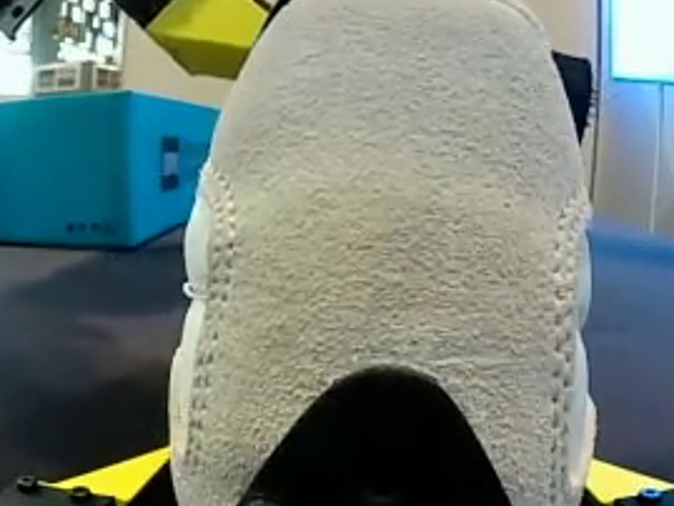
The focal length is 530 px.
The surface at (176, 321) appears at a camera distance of 28.8 centimetres.
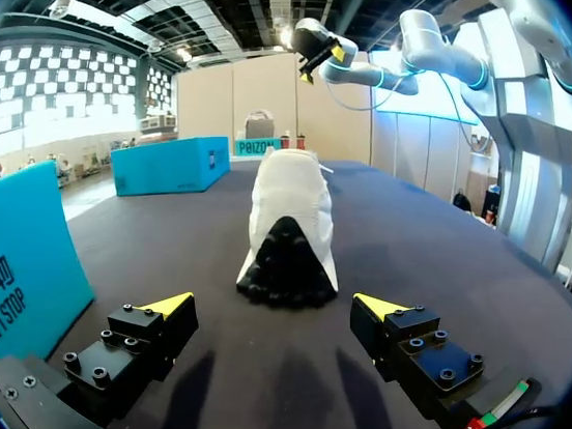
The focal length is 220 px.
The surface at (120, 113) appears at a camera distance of 433.1 centimetres.
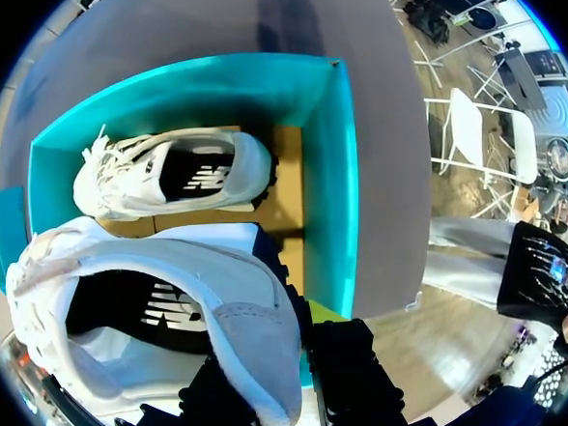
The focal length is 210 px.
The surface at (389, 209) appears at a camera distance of 28.8 centimetres.
